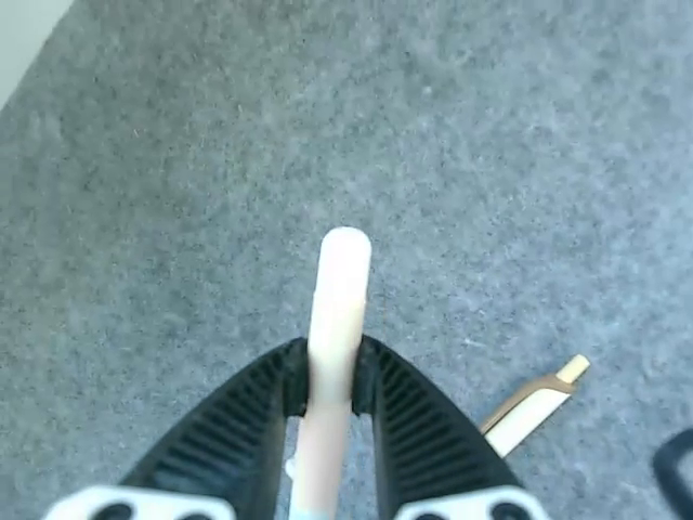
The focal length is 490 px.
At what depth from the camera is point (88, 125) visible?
0.255m

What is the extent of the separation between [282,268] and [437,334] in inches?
3.03

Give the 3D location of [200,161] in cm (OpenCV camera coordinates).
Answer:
(-7.6, -4.7, 23.4)

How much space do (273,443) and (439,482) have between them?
0.032 metres

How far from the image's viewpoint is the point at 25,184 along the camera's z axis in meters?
0.276

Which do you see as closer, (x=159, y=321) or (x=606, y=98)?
(x=606, y=98)

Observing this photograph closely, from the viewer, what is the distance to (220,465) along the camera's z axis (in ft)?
0.278

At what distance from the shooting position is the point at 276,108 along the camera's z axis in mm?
218

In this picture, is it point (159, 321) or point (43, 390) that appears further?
point (43, 390)

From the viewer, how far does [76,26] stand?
0.826 feet

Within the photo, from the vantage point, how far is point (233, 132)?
0.227 metres

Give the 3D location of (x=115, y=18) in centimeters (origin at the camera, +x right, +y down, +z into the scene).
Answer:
(-12.1, -12.0, 24.3)

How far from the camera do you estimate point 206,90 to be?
0.752ft

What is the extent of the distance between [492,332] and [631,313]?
50 millimetres

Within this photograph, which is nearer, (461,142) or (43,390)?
(461,142)

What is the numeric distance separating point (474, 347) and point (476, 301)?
0.061 feet

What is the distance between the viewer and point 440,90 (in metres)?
0.193
